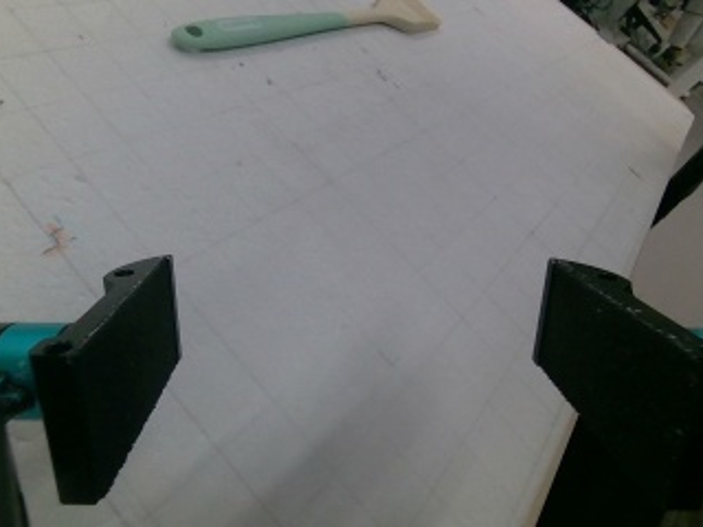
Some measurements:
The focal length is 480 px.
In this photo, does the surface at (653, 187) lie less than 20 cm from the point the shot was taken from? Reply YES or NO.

NO

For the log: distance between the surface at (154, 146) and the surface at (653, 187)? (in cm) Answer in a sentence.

From the surface at (154, 146) to the surface at (653, 187) it is 32.7 cm.

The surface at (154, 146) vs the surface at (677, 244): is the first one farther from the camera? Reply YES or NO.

NO

